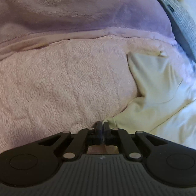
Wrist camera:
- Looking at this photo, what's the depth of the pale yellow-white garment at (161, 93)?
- About 8.4 inches
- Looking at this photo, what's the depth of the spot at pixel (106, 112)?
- About 6.0 inches
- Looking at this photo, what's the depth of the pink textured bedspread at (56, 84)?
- About 5.3 inches
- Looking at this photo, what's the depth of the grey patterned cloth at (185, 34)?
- About 11.6 inches
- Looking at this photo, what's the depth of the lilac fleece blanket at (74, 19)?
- About 5.7 inches
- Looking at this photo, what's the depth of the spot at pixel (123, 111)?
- About 6.6 inches
